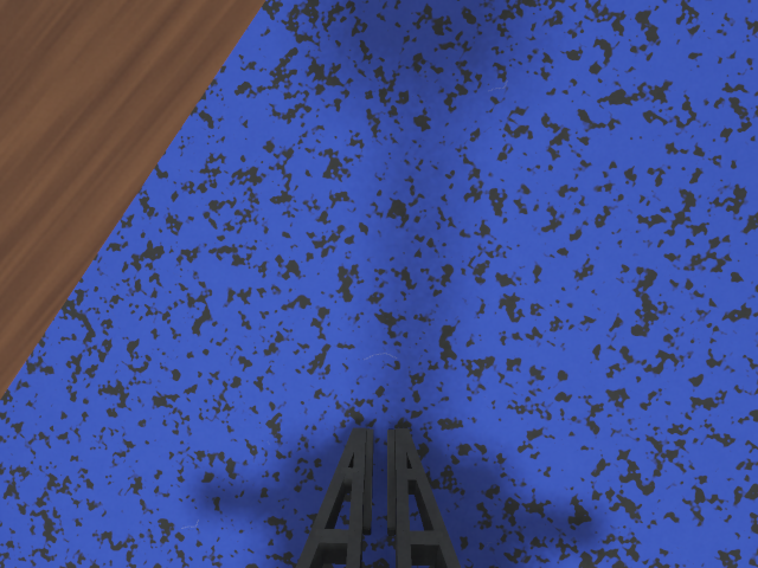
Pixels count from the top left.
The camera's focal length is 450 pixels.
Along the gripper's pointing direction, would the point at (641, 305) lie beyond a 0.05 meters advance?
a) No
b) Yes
a
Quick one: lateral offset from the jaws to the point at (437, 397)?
right 1.7 centimeters
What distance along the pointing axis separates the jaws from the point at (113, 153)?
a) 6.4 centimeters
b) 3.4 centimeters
a
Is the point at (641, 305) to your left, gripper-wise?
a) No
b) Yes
a
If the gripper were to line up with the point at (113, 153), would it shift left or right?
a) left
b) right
a
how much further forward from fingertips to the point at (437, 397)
0.8 centimeters
